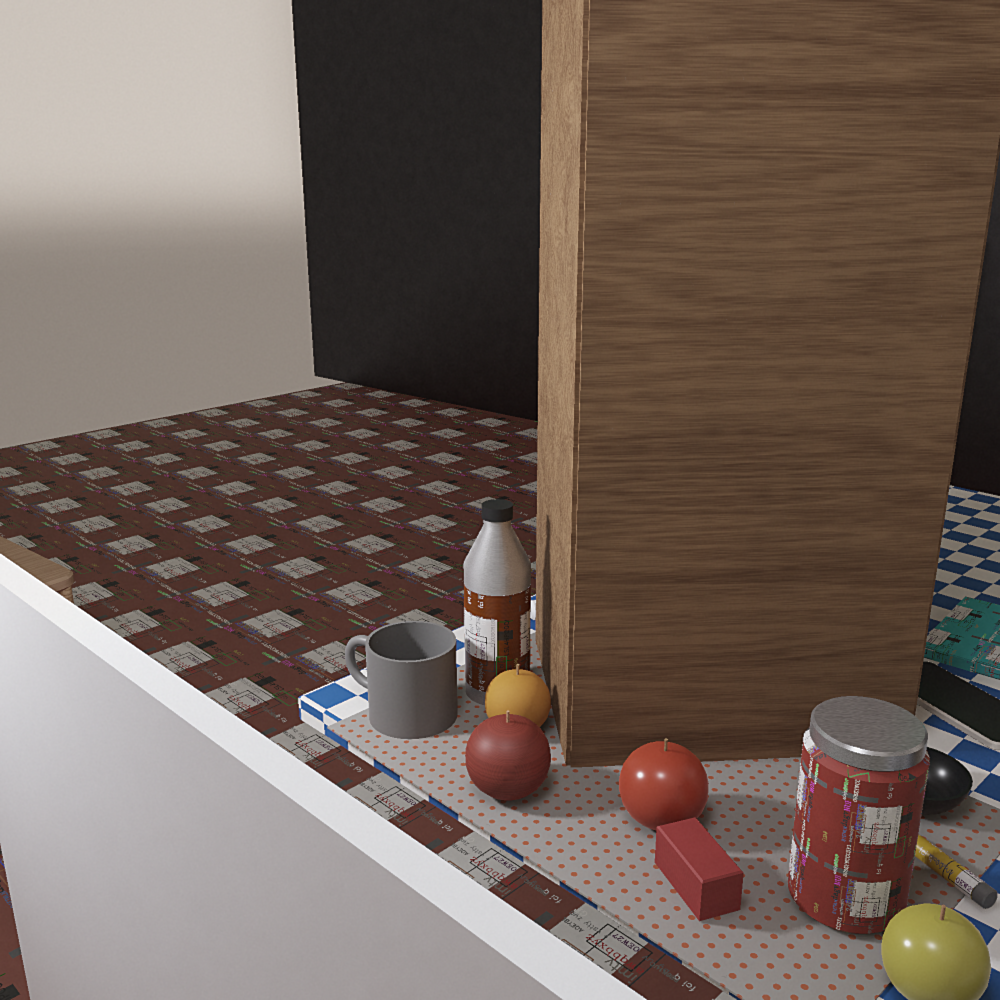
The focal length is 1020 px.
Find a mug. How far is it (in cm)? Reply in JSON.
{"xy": [408, 685], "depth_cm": 92.9}
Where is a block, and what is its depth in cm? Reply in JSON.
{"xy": [698, 869], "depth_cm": 72.3}
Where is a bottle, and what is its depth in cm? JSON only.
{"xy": [496, 601], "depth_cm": 96.6}
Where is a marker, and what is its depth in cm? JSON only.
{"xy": [955, 873], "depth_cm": 75.2}
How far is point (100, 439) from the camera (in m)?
4.93
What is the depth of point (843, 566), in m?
0.86
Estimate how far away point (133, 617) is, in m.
3.06
